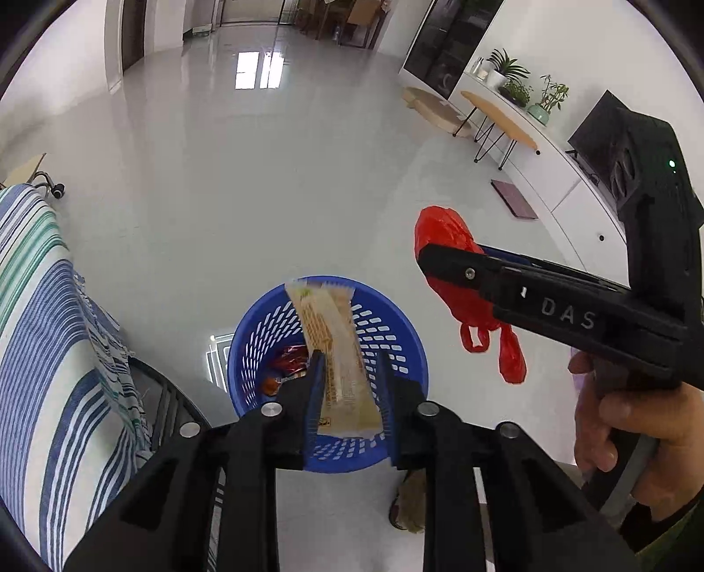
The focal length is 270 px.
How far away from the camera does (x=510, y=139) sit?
1250mm

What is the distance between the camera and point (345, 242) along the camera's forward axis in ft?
2.47

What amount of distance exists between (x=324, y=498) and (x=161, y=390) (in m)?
0.38

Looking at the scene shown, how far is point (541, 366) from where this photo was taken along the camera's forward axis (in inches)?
29.44

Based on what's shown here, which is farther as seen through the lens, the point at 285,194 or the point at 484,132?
the point at 484,132

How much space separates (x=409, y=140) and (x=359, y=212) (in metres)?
0.70

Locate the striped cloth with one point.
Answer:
(40,352)

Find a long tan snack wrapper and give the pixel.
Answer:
(335,335)

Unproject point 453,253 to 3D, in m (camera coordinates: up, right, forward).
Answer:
(0.020, 0.049, 0.123)

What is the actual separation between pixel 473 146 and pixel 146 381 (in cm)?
193.0

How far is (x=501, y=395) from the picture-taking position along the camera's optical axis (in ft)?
2.13

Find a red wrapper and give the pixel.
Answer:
[286,359]

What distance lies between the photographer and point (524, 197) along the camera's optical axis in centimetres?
129.7

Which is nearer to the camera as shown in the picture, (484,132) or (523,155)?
(523,155)

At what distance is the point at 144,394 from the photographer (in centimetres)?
38.3

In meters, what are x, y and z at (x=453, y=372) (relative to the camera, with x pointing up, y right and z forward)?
(-0.201, 0.262, 0.647)

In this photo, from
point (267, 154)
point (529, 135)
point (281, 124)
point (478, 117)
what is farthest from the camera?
point (478, 117)

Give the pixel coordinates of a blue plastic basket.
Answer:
[236, 365]

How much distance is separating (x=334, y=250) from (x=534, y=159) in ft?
4.48

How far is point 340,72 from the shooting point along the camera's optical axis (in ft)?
5.35

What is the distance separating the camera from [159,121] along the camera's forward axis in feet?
2.76
